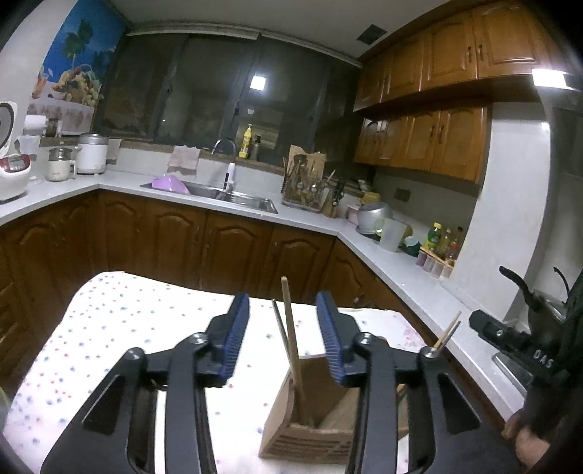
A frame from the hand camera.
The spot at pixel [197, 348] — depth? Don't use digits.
seven centimetres
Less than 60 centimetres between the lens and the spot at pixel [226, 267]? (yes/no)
no
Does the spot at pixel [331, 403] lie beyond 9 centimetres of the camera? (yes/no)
yes
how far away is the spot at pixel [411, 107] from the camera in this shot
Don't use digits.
one hundred three centimetres
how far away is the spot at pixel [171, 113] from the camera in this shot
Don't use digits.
one hundred fifty-one centimetres
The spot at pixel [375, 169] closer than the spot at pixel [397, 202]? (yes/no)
no
